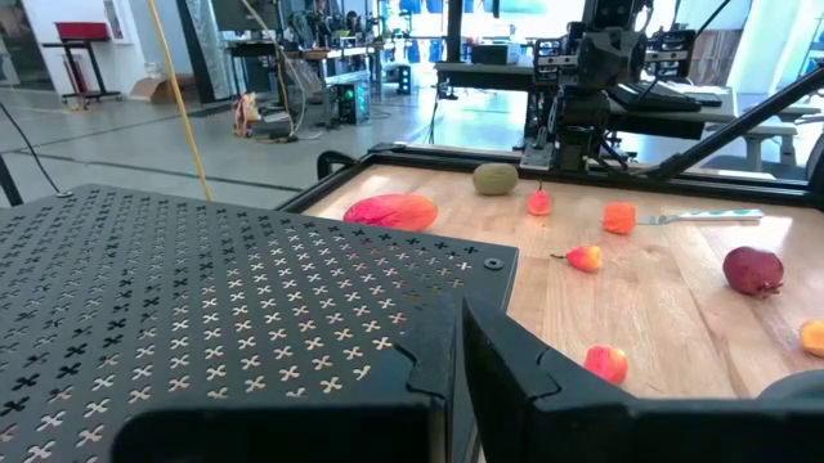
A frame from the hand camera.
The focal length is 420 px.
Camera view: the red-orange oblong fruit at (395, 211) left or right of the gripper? Left!
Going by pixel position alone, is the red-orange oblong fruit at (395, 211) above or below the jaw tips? In the photo, the red-orange oblong fruit at (395, 211) is above the jaw tips.
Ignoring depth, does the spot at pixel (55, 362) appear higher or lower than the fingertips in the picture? In the picture, the spot at pixel (55, 362) appears lower than the fingertips.
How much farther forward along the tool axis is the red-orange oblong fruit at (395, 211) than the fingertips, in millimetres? Close to 385 mm.
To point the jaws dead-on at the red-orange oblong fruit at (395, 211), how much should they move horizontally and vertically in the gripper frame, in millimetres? Shift 35 mm left and 88 mm down.
